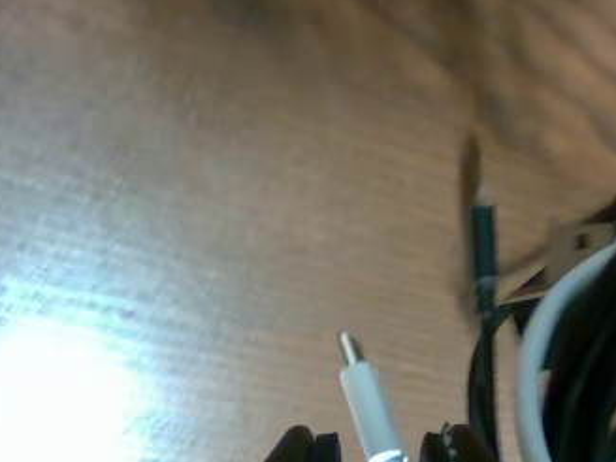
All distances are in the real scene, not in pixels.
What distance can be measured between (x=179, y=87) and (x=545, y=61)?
108 mm

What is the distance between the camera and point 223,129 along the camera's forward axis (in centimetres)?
16.2

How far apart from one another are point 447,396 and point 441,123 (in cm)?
9.8

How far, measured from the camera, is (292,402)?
0.640ft

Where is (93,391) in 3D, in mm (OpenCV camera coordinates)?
(-58, 44, 176)

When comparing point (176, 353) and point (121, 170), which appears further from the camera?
point (176, 353)

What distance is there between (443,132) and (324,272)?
0.178 feet

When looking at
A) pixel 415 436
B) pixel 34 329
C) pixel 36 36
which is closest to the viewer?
pixel 36 36

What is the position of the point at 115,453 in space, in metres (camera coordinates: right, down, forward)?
(-0.055, 0.065, 0.184)

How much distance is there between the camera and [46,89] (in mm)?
148

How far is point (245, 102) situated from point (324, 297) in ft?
0.20

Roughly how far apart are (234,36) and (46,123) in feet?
0.16

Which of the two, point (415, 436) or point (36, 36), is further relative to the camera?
point (415, 436)

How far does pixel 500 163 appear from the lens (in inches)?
7.38

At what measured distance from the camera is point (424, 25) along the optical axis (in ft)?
0.55

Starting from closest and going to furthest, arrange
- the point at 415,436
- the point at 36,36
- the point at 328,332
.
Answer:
the point at 36,36, the point at 328,332, the point at 415,436

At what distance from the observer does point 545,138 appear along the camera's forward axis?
0.19 meters

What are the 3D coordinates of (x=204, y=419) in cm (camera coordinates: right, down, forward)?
(-3.1, 5.7, 18.8)

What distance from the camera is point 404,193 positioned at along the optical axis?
0.596 ft

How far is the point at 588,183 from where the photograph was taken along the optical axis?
0.20m

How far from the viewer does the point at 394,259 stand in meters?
0.19

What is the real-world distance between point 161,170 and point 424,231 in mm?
79

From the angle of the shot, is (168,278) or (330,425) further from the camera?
(330,425)
